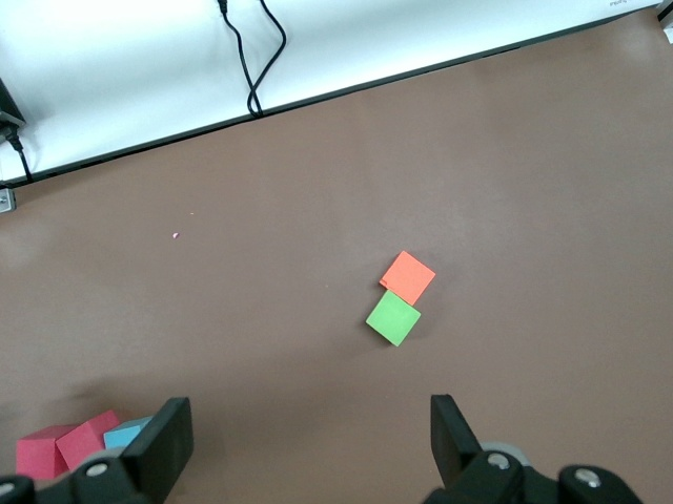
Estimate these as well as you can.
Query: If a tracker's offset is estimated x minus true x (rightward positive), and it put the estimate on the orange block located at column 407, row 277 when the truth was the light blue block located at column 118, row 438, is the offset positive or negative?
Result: positive
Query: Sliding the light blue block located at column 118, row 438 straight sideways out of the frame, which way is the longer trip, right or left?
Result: right
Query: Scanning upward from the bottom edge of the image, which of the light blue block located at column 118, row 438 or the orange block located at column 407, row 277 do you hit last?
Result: the orange block
